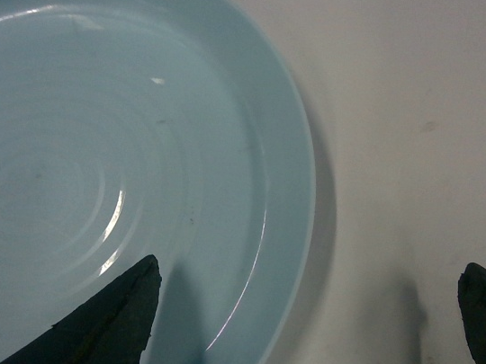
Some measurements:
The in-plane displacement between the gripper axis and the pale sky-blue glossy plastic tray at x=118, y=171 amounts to 62mm left and 15mm up.
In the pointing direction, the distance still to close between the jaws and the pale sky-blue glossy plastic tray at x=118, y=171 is 30mm.
